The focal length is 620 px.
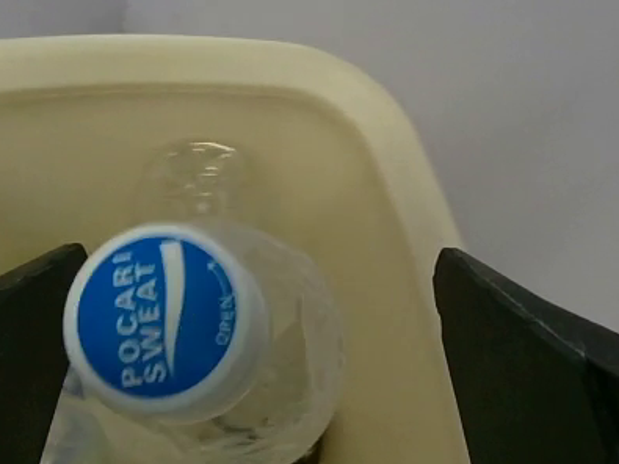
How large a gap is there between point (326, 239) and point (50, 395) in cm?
16.8

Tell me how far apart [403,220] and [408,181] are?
1.5 cm

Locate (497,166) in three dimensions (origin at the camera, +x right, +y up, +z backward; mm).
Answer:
(93, 32, -306)

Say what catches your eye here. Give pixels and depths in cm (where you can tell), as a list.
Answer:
- bin (394, 148): 22.6 cm
- blue cap (166, 320)
- clear crinkled plastic bottle (254, 400)

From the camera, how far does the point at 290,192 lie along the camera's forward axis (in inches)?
11.06

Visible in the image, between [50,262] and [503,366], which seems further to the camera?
[50,262]

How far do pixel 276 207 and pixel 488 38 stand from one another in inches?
4.76

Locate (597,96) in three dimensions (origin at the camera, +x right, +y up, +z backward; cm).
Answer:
(11.6, 5.5, -24.8)

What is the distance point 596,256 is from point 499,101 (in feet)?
0.289

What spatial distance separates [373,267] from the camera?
247mm

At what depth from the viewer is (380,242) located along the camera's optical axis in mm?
239

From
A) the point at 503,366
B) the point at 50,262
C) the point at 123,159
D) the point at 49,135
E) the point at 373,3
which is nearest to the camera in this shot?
the point at 503,366

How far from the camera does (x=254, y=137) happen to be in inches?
10.20

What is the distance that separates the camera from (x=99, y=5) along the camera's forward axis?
17.41 inches

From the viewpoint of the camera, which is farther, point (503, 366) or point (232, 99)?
point (232, 99)

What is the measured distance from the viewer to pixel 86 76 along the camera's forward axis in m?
0.212

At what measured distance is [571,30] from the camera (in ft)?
0.781

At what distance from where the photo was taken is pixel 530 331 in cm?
9.6
